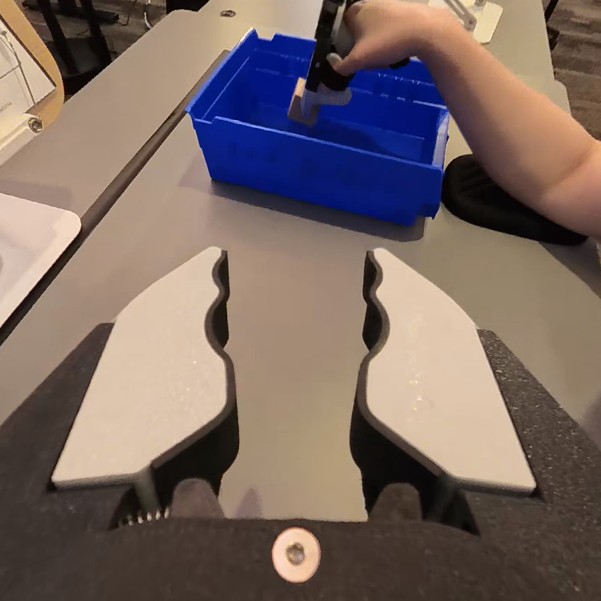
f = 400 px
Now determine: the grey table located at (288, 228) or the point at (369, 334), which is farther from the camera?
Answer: The grey table located at (288, 228).
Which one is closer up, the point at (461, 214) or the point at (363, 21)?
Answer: The point at (363, 21).
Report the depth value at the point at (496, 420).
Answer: Roughly 73 mm.
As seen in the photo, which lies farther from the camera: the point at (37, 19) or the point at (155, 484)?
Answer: The point at (37, 19).
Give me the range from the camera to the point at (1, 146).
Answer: Roughly 309 mm.
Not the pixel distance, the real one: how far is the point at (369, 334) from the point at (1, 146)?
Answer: Roughly 351 mm.
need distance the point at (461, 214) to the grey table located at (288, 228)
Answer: Roughly 218 mm.
